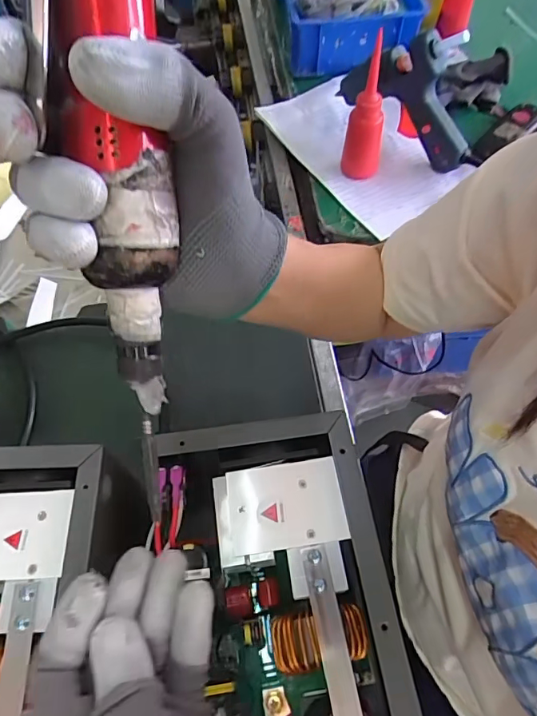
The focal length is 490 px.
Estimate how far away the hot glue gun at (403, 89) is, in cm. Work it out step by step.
Opposite edges: (435, 30), (435, 171)
True size ≈ 17.2 cm
Size in pixels = 171 - 30 = 141 px
Distance = focal length * true size / size in pixels = 490 * 17.2 / 141 = 59.8 cm
